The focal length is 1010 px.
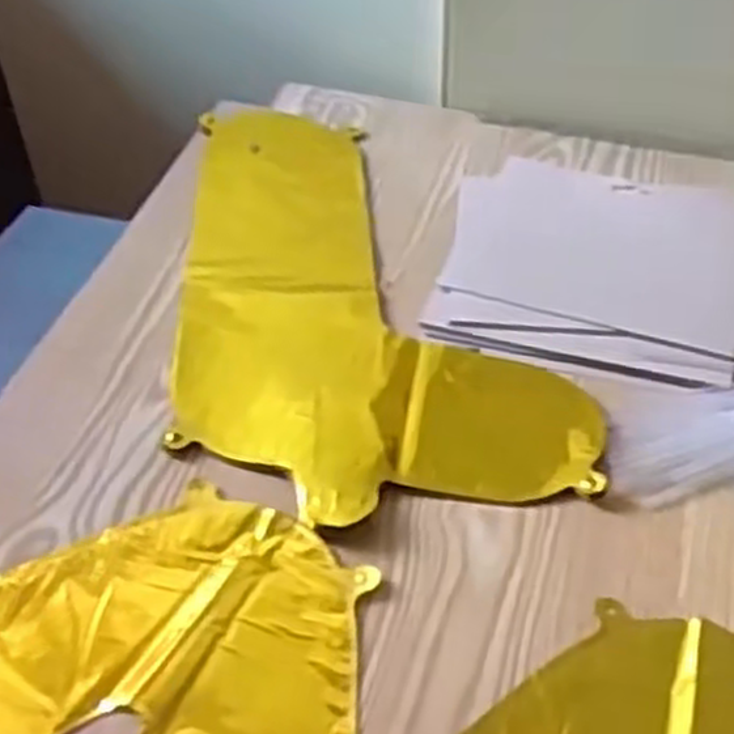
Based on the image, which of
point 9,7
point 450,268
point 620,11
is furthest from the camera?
point 9,7

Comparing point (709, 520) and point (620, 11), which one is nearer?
point (709, 520)

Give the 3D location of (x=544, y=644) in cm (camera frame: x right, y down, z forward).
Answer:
(8.5, 13.3, 47.6)

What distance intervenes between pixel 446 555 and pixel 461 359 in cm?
15.3

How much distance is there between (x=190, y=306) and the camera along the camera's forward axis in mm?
662

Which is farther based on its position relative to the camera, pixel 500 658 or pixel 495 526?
pixel 495 526

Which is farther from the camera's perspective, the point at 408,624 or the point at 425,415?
the point at 425,415

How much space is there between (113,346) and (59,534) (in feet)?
0.467

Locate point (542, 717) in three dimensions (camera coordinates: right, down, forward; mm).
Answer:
(79, 158, 447)

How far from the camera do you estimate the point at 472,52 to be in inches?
31.73

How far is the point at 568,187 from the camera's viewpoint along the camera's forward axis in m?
0.752

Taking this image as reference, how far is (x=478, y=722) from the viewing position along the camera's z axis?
0.447 meters

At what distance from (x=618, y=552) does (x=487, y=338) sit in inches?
7.11

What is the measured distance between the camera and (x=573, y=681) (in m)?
0.460

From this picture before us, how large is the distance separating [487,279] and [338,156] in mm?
189

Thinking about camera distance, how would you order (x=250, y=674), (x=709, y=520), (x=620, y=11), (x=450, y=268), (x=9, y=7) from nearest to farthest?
(x=250, y=674), (x=709, y=520), (x=450, y=268), (x=620, y=11), (x=9, y=7)

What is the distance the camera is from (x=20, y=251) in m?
0.770

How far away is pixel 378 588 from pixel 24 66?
80.4cm

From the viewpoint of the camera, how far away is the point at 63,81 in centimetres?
111.2

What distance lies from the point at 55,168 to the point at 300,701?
0.837 m

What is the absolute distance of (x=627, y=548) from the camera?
1.686ft

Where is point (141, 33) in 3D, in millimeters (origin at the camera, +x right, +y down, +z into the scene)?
(-242, -359, 1129)

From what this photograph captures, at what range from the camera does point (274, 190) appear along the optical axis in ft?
2.512
